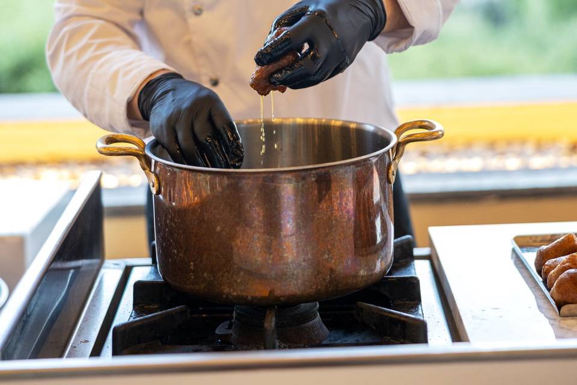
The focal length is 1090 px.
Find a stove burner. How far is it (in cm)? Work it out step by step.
Location: (273, 323)
Endpoints: (112, 330), (420, 308)
Apparent size = √((420 − 112)² + (330 − 308)²) = 309 px
Real size ≈ 33.9 cm
Depth = focal length × real size / apparent size = 1090 × 33.9 / 309 = 119.6 cm
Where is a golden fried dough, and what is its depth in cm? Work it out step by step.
Location: (271, 69)
Endpoints: (259, 94), (287, 28)
Apparent size = √((287 − 259)² + (94 − 28)²) = 72 px
Real size ≈ 8.3 cm
Depth = focal length × real size / apparent size = 1090 × 8.3 / 72 = 125.7 cm
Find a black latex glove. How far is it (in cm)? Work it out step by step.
Location: (191, 122)
Endpoints: (146, 83), (240, 165)
Apparent size = √((240 − 146)² + (165 − 83)²) = 125 px
Real size ≈ 15.0 cm
Depth = focal length × real size / apparent size = 1090 × 15.0 / 125 = 130.8 cm
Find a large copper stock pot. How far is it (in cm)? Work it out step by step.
Location: (277, 209)
Endpoints: (157, 231), (440, 137)
Apparent size = √((440 − 157)² + (231 − 137)²) = 298 px
Real size ≈ 31.1 cm
Depth = focal length × real size / apparent size = 1090 × 31.1 / 298 = 113.8 cm
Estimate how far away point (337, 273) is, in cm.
113.7
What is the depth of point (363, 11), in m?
1.369
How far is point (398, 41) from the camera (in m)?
1.549
